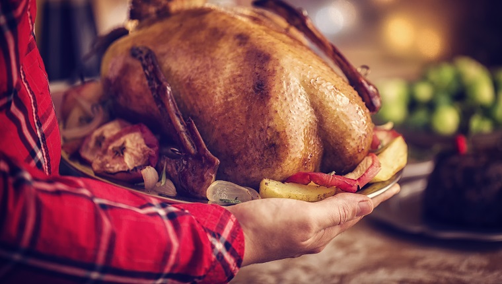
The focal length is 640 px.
In this image, the depth of the brussels sprout @ (445, 119) is roughly 30 inches.
A string stretched from the surface at (49, 54) to the surface at (422, 113) would measure 20 inches.
Out of the surface at (49, 54) and the surface at (487, 23), the one further from the camera is the surface at (487, 23).
The Euclidean distance from the brussels sprout @ (445, 119) to the surface at (284, 238) measures 17 inches.
Of the pair the surface at (422, 113) and the surface at (284, 238), the one farther out is the surface at (422, 113).
